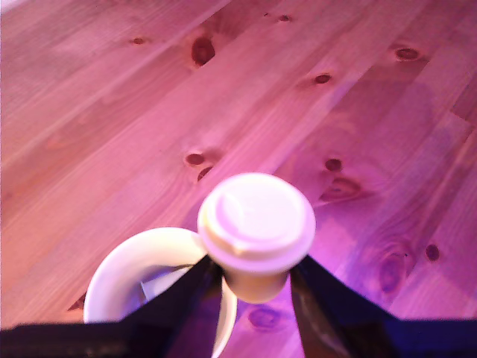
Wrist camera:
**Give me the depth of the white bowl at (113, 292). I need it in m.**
The image puts the white bowl at (113, 292) at a depth of 0.201 metres.

